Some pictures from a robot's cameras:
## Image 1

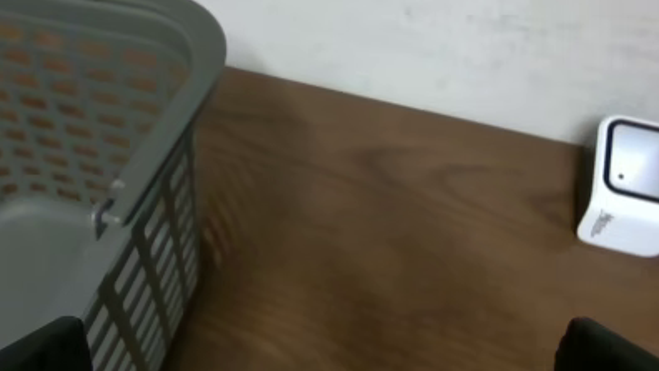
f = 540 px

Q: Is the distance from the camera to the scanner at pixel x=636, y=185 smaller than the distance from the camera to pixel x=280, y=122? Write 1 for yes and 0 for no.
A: 1
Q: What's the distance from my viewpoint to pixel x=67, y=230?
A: 21.2 inches
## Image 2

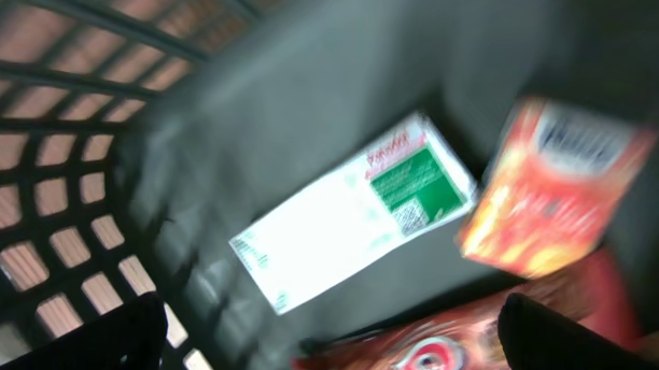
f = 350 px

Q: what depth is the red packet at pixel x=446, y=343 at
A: 6.8 inches
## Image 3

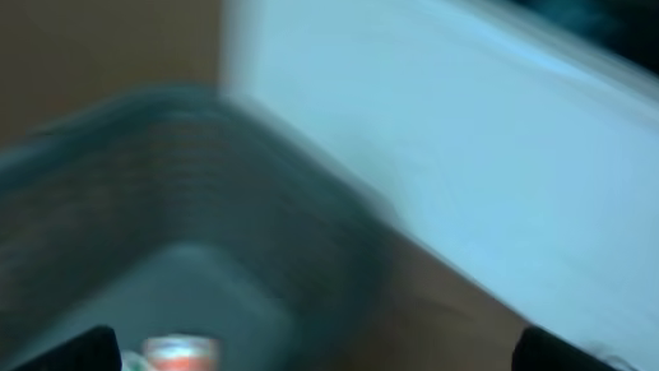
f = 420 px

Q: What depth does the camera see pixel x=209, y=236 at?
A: 22.4 inches
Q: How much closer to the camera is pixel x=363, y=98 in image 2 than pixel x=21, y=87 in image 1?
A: 9.3 inches
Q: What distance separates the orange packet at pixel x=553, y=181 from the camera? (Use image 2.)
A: 5.8 inches
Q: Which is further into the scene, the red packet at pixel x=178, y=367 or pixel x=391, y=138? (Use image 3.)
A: pixel x=391, y=138
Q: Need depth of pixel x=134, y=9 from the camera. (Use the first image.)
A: 13.4 inches
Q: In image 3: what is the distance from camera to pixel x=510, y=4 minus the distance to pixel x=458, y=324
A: -5.3 inches
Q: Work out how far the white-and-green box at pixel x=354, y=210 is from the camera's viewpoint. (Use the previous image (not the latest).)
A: 6.9 inches
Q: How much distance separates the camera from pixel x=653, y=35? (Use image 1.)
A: 21.0 inches
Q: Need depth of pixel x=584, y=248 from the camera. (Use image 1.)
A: 22.6 inches
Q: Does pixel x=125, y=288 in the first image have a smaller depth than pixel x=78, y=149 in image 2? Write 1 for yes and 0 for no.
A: 0
